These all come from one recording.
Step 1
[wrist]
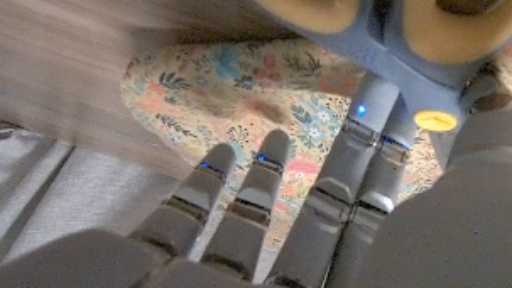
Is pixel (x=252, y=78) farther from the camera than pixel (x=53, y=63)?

no

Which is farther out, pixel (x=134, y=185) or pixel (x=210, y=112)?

pixel (x=134, y=185)

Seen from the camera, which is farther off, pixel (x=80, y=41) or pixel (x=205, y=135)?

pixel (x=80, y=41)

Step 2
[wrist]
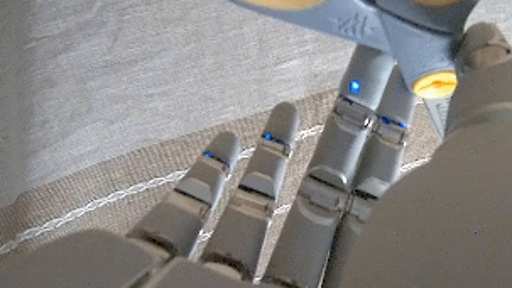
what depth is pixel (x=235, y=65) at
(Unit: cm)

62.6

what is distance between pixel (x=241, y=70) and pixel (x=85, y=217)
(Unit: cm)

31.7

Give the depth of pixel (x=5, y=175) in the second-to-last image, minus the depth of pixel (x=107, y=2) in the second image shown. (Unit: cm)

12.1

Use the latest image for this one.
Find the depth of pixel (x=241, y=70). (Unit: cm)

62.7

